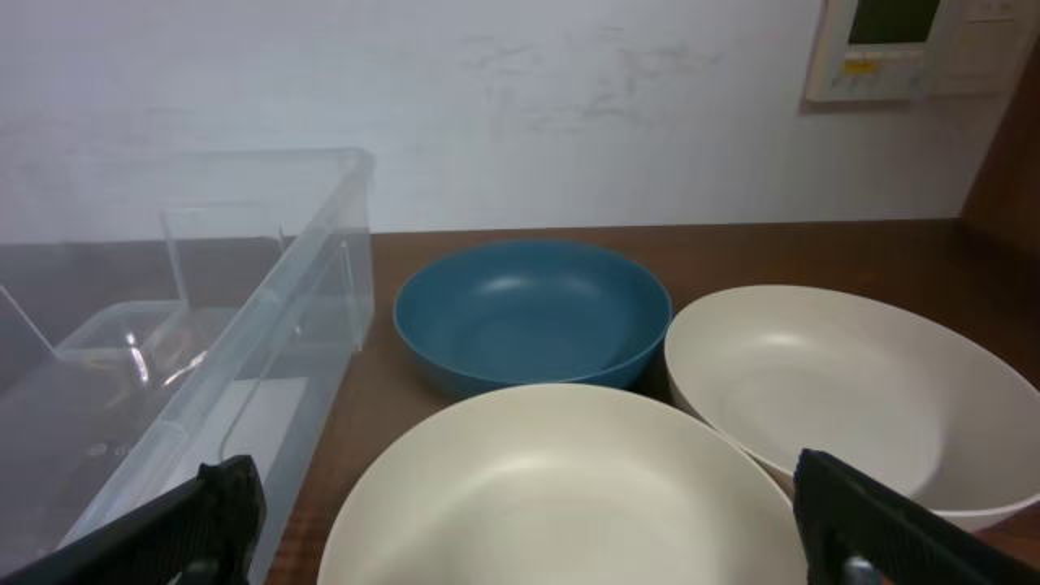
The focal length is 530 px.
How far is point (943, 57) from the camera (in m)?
0.506
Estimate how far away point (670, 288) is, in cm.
49.4
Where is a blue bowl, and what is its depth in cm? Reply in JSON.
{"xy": [528, 311], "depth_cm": 45.8}
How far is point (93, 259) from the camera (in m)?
0.438
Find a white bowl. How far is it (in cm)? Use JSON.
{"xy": [561, 485], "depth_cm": 28.8}
